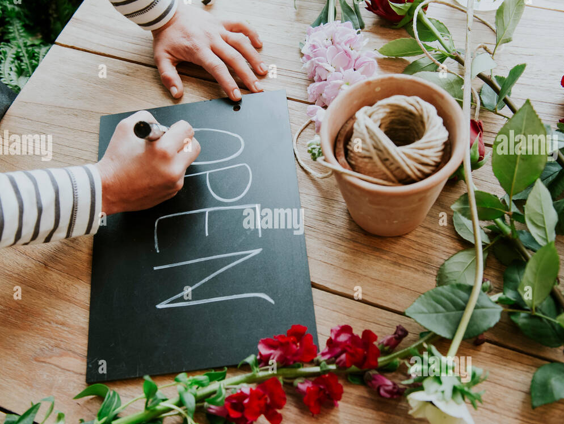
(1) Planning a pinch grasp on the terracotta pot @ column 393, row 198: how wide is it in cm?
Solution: 14.8
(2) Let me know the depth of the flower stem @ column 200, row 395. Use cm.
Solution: 56.8
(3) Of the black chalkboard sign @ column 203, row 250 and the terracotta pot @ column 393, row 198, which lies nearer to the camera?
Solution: terracotta pot
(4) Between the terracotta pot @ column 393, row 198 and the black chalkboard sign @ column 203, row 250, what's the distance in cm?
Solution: 24.7
